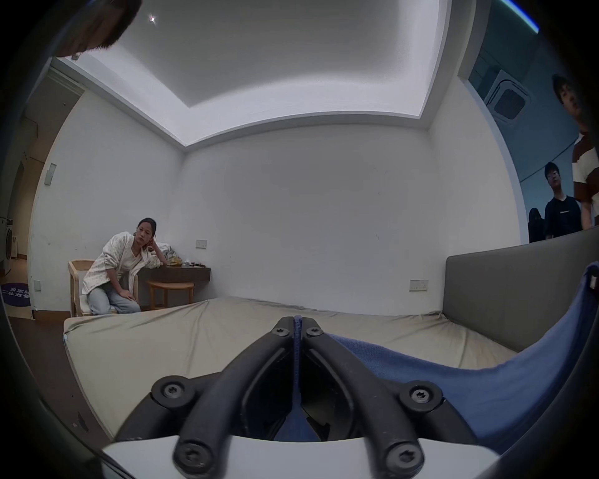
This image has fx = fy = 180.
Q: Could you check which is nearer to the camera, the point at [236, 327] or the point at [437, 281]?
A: point at [236, 327]
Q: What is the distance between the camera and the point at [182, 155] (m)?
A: 2.14
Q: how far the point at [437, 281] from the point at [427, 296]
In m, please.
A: 0.16
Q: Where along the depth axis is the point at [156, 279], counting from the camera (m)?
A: 1.14
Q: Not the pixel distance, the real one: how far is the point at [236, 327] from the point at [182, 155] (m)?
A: 2.63
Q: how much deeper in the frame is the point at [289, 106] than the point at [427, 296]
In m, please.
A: 0.43
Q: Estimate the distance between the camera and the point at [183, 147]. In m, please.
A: 2.03
